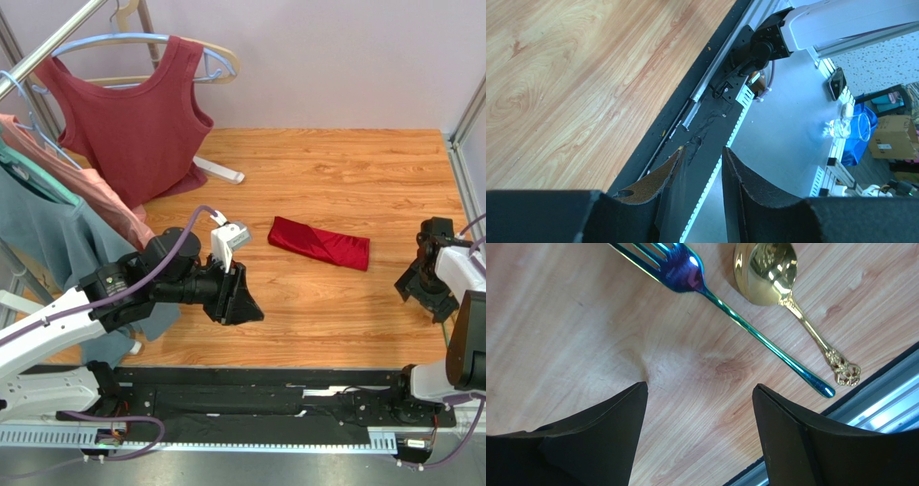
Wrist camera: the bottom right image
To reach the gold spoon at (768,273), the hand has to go right.
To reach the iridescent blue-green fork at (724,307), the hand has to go right.
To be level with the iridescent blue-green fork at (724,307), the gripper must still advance 3cm.
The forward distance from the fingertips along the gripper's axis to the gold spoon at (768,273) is 3cm.
